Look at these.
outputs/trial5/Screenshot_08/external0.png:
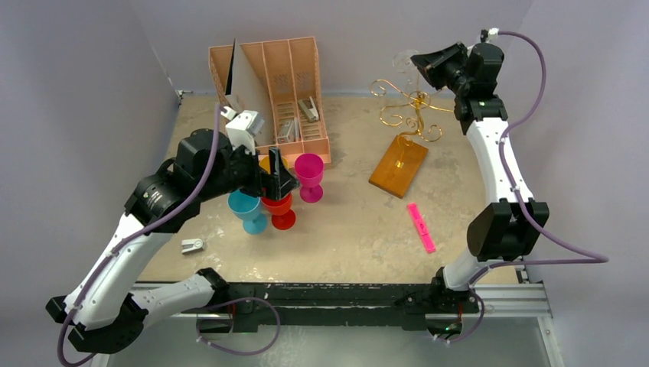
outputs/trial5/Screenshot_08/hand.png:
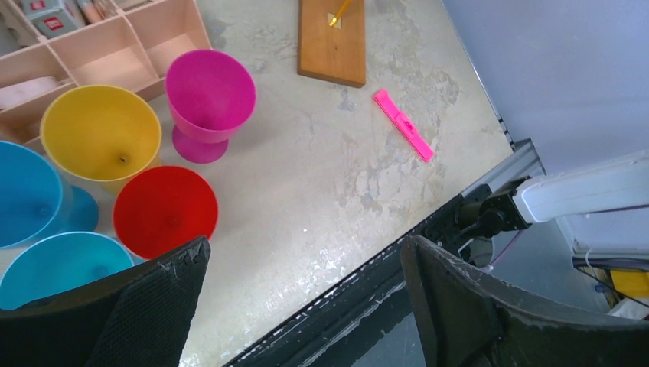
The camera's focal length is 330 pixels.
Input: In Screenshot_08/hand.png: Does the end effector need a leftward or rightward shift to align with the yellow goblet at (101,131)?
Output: Left
